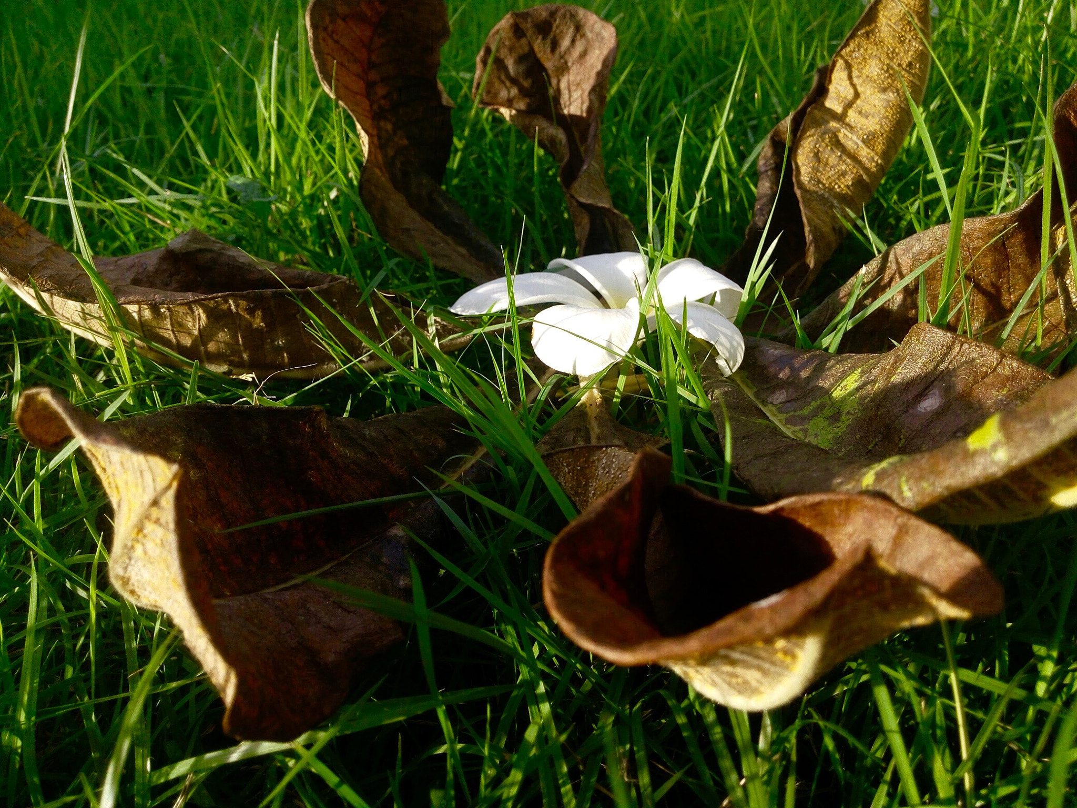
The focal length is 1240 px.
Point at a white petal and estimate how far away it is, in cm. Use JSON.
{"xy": [524, 293], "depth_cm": 32.4}
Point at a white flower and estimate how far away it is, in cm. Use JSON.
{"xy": [615, 308], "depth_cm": 33.7}
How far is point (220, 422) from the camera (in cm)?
27.9
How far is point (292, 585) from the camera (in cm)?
27.1
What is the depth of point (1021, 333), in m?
0.323
